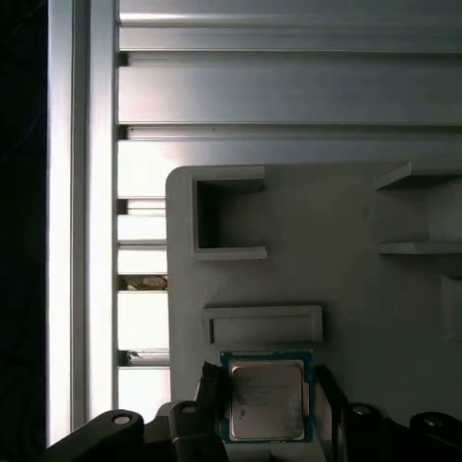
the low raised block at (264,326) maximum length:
5.6 centimetres
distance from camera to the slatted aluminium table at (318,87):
20.2 centimetres
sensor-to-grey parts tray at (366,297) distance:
19.3 centimetres
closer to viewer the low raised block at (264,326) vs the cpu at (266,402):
the cpu
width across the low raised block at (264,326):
1.9 centimetres
